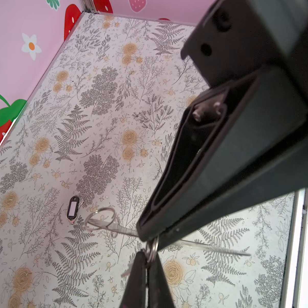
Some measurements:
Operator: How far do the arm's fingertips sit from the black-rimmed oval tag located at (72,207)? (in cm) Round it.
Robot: 35 cm.
